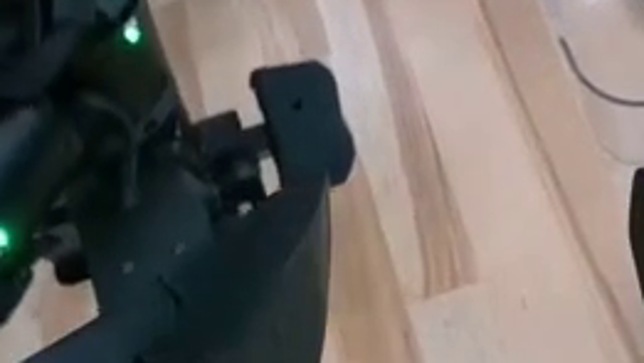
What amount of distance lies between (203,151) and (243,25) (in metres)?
0.184

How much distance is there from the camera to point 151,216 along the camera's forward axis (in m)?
0.326

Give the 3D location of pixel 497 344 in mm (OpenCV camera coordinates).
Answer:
(91, 83, 417)

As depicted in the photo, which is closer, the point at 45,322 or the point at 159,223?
the point at 159,223

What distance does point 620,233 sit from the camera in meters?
0.412

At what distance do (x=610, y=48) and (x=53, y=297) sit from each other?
1.186 ft

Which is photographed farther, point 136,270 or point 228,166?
point 228,166

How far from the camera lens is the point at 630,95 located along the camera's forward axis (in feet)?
1.422

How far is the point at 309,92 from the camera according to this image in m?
0.397

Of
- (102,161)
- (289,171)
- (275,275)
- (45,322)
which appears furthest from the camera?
(45,322)

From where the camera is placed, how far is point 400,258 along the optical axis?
0.448 meters

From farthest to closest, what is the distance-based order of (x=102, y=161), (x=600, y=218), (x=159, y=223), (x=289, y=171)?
(x=600, y=218) → (x=289, y=171) → (x=159, y=223) → (x=102, y=161)

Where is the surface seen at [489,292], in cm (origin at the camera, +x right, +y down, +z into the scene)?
(8.9, 5.8, 42.6)

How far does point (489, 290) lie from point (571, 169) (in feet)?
0.261

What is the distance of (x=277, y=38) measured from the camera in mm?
523

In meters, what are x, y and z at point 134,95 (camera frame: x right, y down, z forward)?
(-0.068, -0.032, 0.303)

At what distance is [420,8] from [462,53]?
0.044m

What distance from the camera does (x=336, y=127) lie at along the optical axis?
387 millimetres

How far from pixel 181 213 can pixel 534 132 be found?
0.698 ft

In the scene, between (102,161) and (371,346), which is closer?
(102,161)

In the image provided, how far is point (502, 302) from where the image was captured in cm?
42.2

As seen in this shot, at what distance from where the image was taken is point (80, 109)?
11.14 inches

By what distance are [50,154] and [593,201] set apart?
0.279 metres
